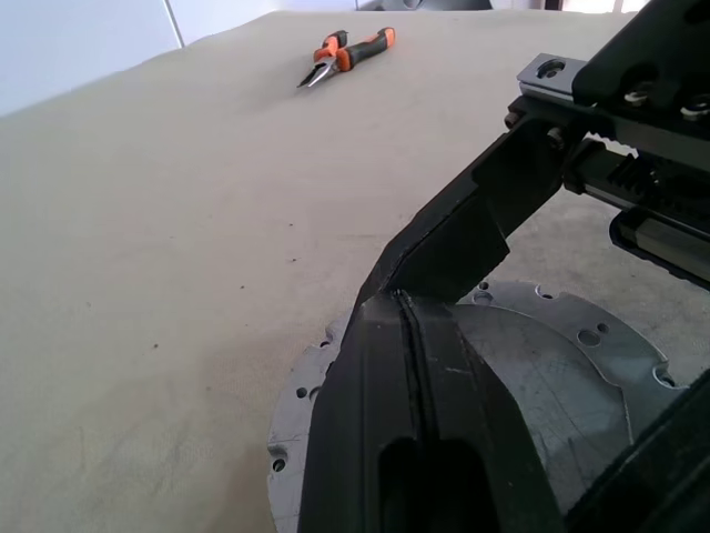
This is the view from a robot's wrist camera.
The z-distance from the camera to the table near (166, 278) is 8.4 in.
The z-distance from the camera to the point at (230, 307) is 7.6 in.
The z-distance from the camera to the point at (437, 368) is 2.6 in.
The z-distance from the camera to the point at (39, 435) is 6.1 in.
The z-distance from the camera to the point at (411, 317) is 3.3 in.
